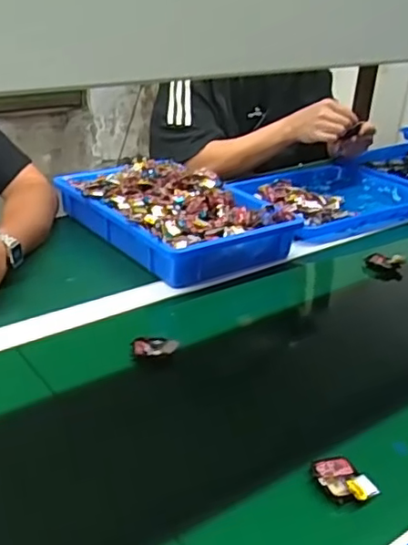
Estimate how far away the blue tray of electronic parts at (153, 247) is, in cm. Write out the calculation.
Opposite edges: (52, 182), (295, 235)
Actual size ≈ 40.6 cm
Size in pixels = √((295 − 52)² + (235 − 182)²) = 249 px
Focal length ≈ 600 px
Distance = focal length × actual size / size in pixels = 600 × 40.6 / 249 = 97.8 cm
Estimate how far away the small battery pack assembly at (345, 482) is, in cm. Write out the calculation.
Opposite edges: (318, 459), (365, 502)
Actual size ≈ 5.5 cm
Size in pixels = √((365 − 318)² + (502 − 459)²) = 64 px
Distance = focal length × actual size / size in pixels = 600 × 5.5 / 64 = 51.6 cm
